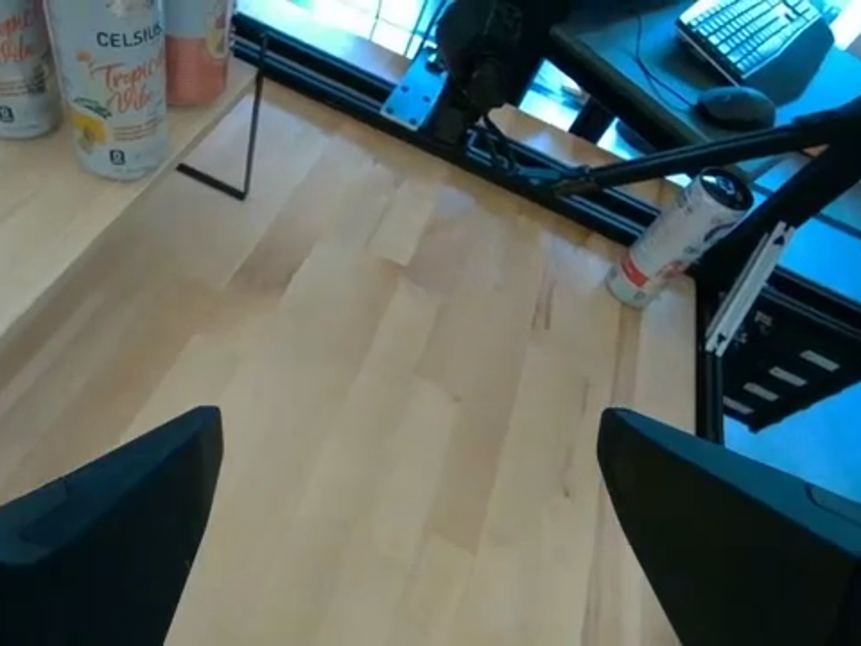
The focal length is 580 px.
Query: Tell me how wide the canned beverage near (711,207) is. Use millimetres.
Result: About 54 millimetres.
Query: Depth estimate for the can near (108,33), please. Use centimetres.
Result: About 28.9 centimetres.
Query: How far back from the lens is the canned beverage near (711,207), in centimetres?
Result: About 53.1 centimetres.
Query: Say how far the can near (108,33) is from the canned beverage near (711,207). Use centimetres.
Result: About 51.4 centimetres.
